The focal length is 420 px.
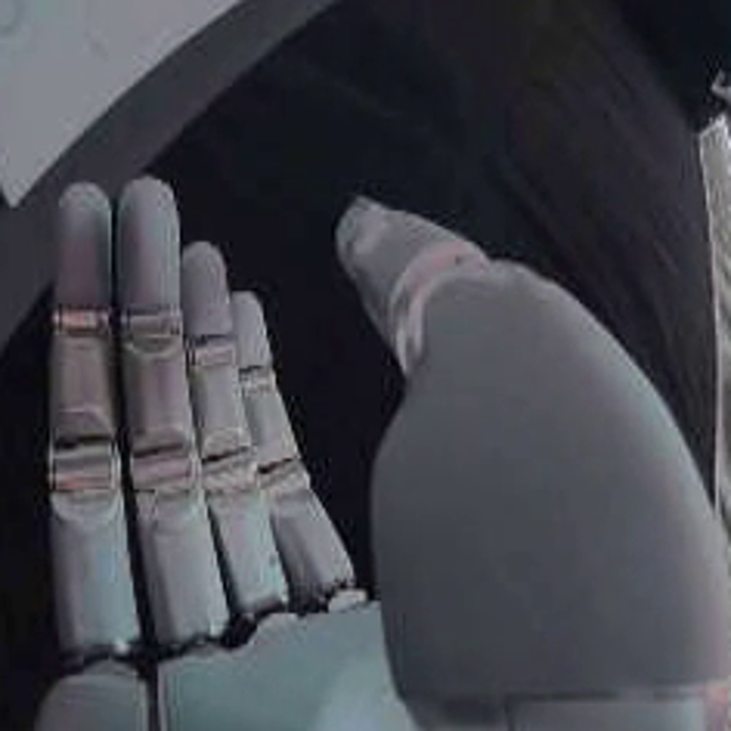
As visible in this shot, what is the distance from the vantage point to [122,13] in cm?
14.8

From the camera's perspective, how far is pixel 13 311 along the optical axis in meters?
0.202

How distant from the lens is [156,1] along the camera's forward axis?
16.3cm

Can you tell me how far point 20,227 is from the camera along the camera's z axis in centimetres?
17.5

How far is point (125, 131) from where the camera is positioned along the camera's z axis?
0.742 ft

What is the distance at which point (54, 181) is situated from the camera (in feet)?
0.609

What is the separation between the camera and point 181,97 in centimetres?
26.4

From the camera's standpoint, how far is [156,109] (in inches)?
9.62
